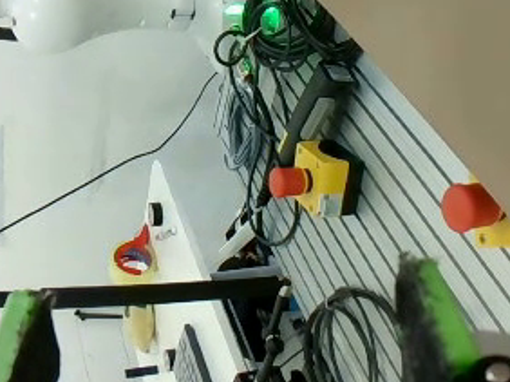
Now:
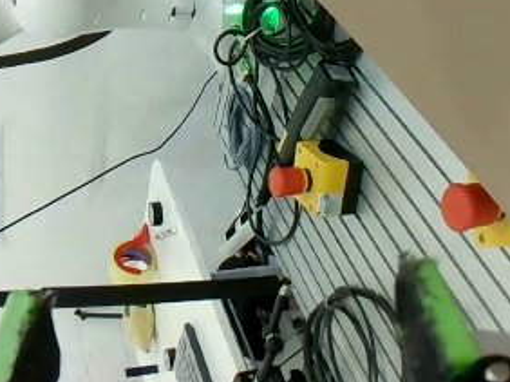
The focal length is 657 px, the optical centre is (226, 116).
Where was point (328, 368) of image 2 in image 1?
[328, 369]
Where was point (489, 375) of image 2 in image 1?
on the gripper
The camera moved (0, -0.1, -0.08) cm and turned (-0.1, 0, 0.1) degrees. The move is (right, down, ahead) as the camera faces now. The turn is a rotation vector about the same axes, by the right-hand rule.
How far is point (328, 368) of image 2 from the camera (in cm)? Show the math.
In image 1: (328, 369)
Lens distortion: too large to triangulate
Depth by eye: about 84.3 cm
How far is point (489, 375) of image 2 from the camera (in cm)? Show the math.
In image 1: it moves with the camera, so can't triangulate
Depth by eye: about 9.0 cm
